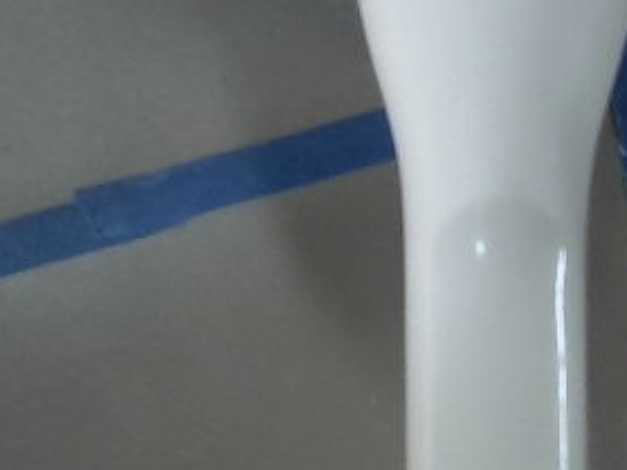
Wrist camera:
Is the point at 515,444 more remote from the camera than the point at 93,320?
Nope.
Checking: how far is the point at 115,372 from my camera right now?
Around 20.2 centimetres.
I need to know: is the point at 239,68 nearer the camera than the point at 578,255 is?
Nope.
